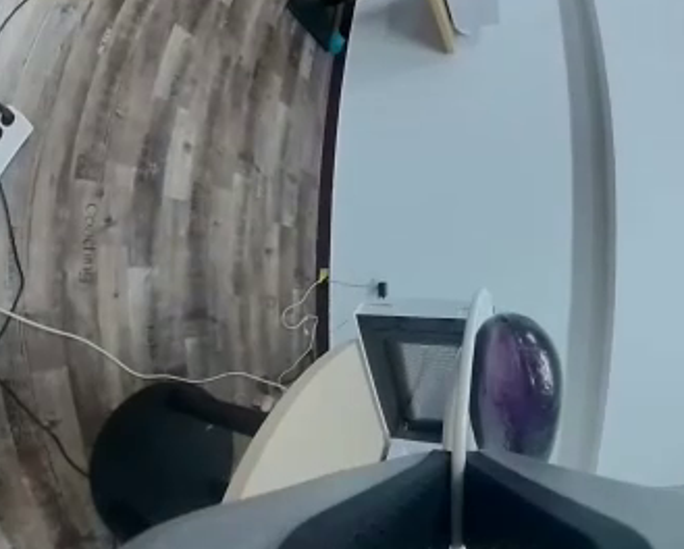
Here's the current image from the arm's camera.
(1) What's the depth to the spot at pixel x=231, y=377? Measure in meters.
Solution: Close to 1.276 meters.
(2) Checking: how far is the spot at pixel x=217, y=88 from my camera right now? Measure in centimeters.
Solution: Approximately 117.4 centimeters.
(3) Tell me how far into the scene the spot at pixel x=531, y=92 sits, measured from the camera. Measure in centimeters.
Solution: Looks like 125.1 centimeters.
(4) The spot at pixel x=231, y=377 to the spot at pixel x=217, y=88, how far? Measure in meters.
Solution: About 1.109 meters, straight-line.
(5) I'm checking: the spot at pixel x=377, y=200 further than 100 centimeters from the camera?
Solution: Yes.
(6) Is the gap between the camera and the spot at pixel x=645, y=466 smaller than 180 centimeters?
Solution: Yes.
